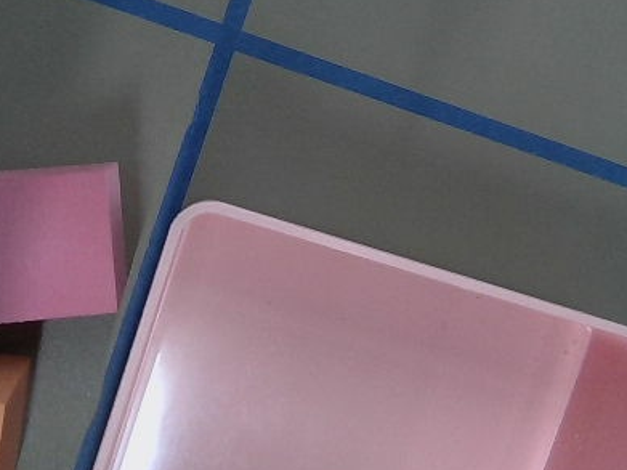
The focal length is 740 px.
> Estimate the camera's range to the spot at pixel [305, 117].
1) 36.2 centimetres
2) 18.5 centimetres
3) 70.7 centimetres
1) 36.2 centimetres
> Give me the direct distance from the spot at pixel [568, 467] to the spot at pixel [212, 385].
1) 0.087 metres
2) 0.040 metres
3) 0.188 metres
3) 0.188 metres
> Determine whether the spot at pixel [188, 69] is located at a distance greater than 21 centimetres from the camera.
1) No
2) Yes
2) Yes
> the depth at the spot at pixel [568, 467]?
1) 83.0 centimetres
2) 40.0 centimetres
2) 40.0 centimetres
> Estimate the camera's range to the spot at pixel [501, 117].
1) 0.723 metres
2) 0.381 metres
2) 0.381 metres
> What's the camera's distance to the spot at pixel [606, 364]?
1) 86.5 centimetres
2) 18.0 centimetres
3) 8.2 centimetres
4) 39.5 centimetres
4) 39.5 centimetres
